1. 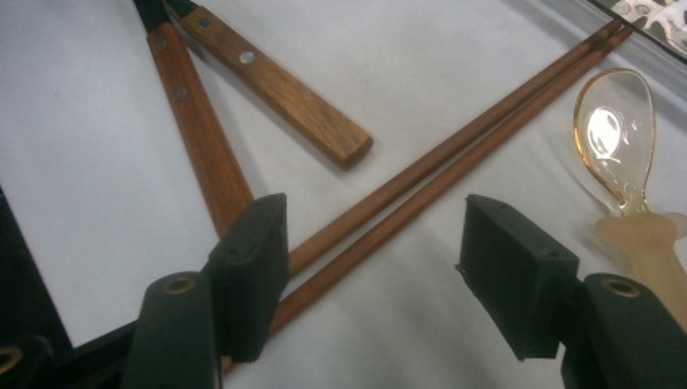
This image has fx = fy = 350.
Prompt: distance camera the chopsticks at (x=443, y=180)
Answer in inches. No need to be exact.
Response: About 5 in

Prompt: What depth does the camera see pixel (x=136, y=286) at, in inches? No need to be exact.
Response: About 5 in

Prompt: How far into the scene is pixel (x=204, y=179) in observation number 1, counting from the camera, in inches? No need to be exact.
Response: About 5 in

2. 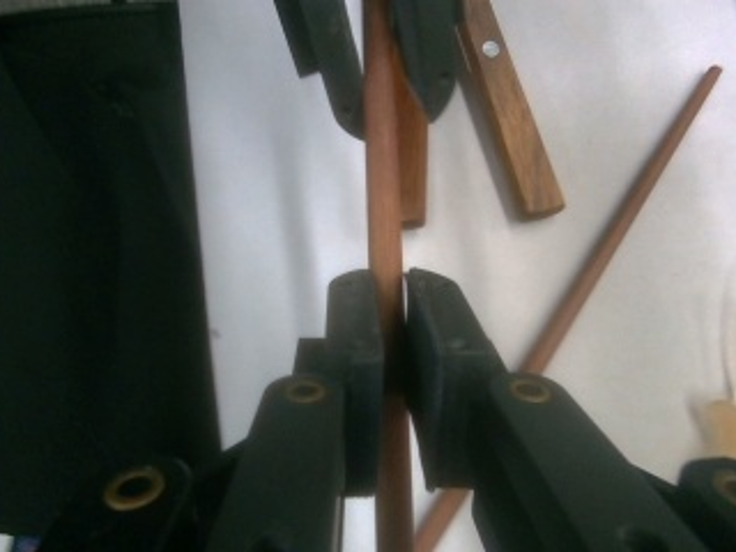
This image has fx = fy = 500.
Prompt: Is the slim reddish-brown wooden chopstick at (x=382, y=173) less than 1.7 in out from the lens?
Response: No

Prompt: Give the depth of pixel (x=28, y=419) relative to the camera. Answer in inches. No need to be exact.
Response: About 6 in

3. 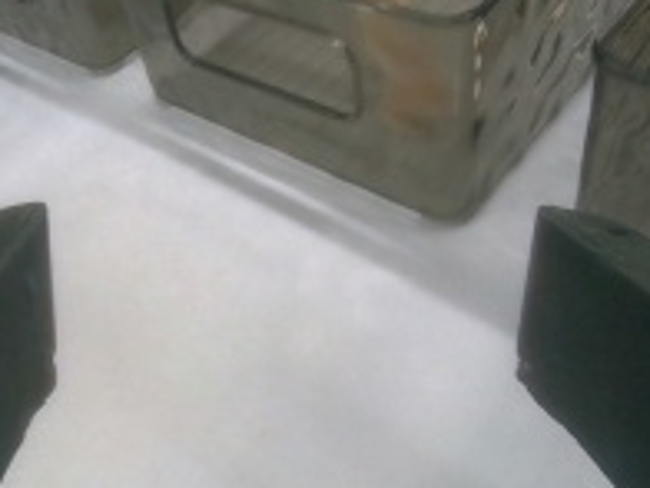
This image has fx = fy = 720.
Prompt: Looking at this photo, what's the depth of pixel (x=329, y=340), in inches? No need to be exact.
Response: About 8 in

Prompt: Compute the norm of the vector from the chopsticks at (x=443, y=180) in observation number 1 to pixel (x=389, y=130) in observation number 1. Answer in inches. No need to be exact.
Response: About 1 in

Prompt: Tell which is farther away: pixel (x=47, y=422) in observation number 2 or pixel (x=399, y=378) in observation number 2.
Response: Pixel (x=47, y=422) in observation number 2

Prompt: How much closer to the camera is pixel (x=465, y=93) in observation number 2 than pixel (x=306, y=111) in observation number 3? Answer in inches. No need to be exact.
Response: 2 in

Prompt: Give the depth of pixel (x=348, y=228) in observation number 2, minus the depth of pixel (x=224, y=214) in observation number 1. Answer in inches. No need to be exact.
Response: 2 in

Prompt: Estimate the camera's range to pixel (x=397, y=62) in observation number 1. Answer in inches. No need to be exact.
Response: About 6 in

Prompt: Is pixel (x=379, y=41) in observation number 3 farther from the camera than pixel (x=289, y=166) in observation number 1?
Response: Yes

